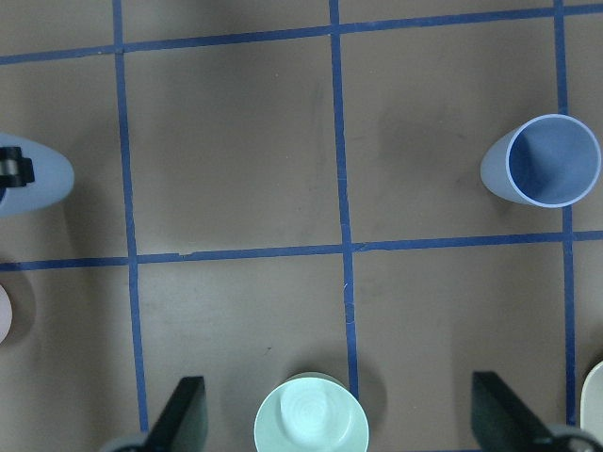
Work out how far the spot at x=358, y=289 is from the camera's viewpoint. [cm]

48.7 centimeters

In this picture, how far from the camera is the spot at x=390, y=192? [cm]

47.9 centimeters

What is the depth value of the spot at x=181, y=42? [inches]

19.1 inches

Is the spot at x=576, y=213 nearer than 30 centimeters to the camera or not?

no

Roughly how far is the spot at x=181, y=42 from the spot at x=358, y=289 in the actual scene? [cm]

33.7 centimeters

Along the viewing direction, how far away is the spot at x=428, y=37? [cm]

46.9 centimeters

